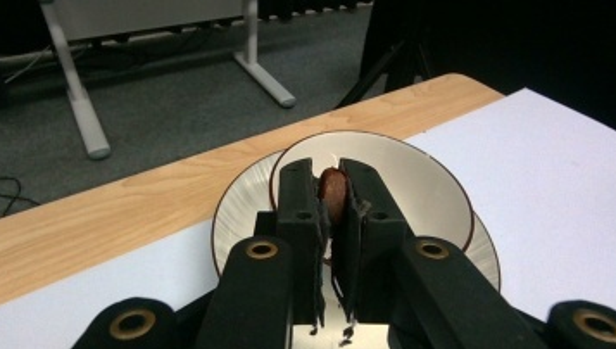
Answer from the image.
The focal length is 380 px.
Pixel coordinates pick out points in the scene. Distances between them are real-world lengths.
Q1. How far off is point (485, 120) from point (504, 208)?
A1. roughly 14 centimeters

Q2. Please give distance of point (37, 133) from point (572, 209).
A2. roughly 153 centimeters

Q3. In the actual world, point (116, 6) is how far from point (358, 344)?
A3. roughly 151 centimeters

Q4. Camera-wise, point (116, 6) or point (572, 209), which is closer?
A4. point (572, 209)

